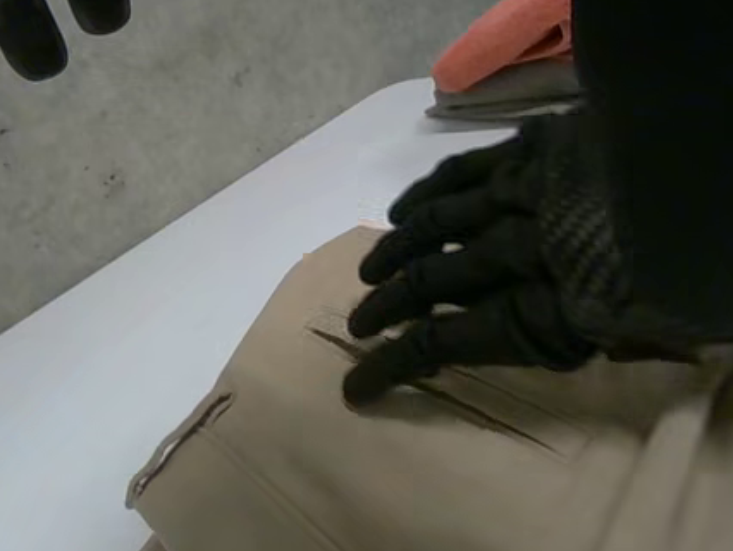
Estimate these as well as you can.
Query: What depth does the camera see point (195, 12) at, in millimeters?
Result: Somewhere near 738 mm.
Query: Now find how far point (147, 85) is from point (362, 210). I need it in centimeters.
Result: 30.9 cm or so.
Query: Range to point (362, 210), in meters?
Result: 0.575 m.
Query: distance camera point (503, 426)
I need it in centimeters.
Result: Somewhere near 23.6 cm.
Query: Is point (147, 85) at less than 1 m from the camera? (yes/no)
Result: yes
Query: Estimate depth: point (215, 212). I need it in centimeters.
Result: 71.9 cm, roughly.
